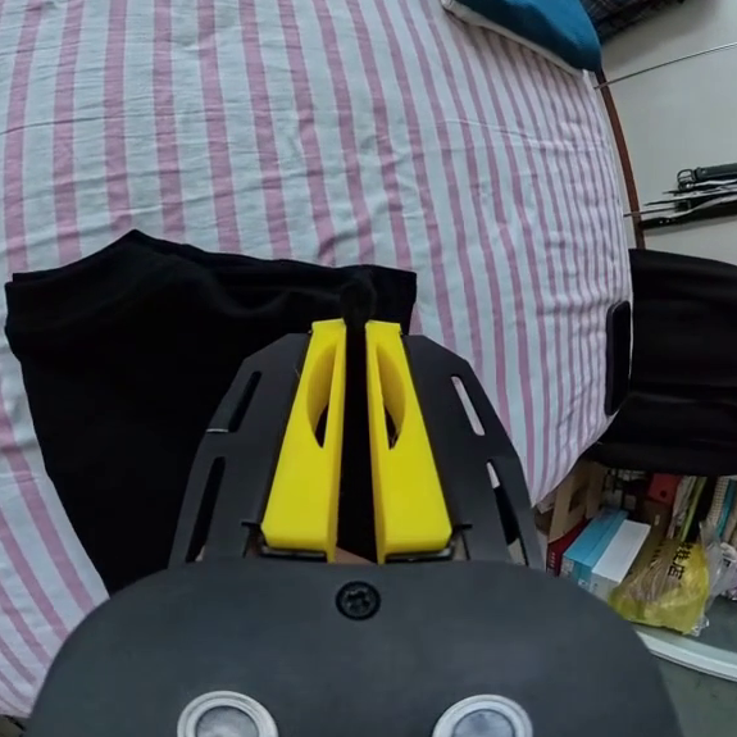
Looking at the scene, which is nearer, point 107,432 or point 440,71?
point 107,432

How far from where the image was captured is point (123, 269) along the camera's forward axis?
20.8 centimetres

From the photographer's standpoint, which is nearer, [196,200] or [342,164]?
[196,200]

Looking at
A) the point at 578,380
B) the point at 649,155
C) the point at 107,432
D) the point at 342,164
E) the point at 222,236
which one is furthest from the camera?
the point at 649,155

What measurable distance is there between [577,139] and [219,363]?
726 millimetres

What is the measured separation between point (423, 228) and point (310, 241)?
5.35 inches

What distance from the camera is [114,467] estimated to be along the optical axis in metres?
0.23

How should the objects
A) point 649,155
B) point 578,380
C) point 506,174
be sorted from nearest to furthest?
point 506,174
point 578,380
point 649,155

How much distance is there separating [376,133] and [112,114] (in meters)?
0.26

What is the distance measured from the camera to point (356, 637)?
49mm

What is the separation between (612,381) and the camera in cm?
68.5

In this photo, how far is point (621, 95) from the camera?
3.393ft

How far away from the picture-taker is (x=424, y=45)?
0.35 metres

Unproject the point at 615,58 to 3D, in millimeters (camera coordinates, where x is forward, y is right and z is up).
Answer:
(957, 1113, 1271)

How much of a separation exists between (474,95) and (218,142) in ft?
1.20

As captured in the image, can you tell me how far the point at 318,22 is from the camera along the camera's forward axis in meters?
0.27

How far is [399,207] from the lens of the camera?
354 millimetres

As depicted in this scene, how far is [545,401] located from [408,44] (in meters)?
0.54

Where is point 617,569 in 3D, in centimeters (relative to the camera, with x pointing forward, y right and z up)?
(146.5, 127.8, -107.2)

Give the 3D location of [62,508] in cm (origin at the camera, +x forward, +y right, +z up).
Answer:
(22.0, -24.8, -12.6)

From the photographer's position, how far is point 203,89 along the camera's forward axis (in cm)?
23.3

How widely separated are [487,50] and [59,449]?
2.384ft

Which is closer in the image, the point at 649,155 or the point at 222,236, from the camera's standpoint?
the point at 222,236
